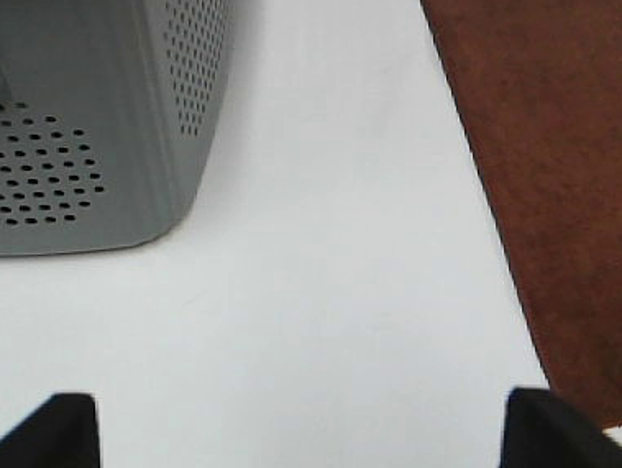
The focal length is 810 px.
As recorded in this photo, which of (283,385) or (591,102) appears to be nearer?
(283,385)

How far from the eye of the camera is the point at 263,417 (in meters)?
0.397

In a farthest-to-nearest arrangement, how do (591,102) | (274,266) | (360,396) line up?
(591,102), (274,266), (360,396)

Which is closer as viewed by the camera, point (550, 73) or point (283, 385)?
point (283, 385)

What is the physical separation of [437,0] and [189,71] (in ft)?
0.802

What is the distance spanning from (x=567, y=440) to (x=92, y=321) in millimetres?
370

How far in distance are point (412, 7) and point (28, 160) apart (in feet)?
1.086

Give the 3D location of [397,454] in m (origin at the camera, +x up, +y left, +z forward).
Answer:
(-0.104, -0.041, 0.383)

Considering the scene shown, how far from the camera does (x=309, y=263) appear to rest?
18.01 inches

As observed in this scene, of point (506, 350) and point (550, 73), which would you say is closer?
point (506, 350)

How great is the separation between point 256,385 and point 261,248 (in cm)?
8.9

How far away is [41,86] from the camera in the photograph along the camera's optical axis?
362mm

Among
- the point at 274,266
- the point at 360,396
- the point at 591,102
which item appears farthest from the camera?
the point at 591,102

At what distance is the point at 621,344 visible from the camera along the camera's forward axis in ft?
1.366

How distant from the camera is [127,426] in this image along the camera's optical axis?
396 millimetres

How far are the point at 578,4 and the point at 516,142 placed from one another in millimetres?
158

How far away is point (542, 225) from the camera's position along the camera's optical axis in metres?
0.468

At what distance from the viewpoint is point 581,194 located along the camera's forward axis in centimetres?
48.3

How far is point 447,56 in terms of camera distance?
570 mm

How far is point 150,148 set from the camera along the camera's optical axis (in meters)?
0.412

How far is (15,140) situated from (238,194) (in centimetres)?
14.6

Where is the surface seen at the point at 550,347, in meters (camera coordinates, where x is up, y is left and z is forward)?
(-0.058, -0.122, 0.417)

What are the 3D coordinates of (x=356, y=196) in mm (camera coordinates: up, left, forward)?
(23, -28, 489)
